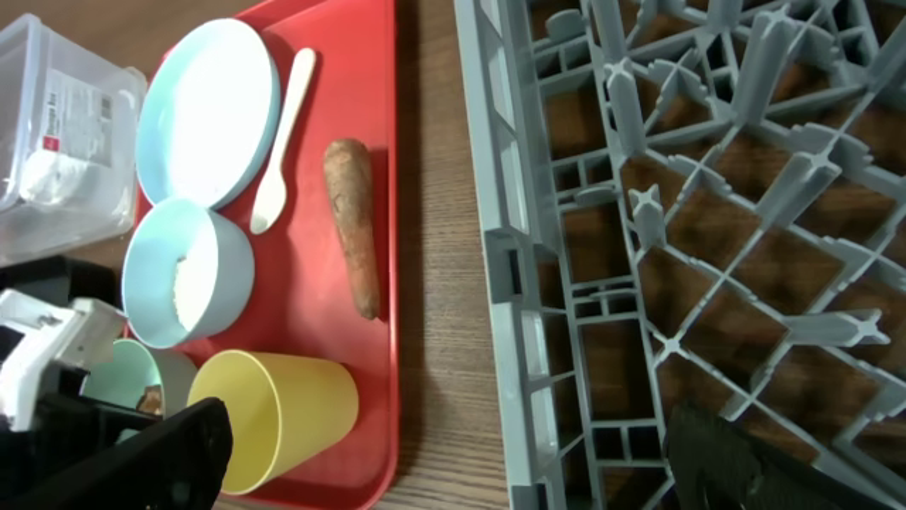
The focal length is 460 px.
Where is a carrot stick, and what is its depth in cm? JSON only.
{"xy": [351, 220], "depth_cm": 31.0}
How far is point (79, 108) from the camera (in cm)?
42.6
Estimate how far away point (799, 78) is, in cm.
22.5
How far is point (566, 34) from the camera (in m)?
0.27
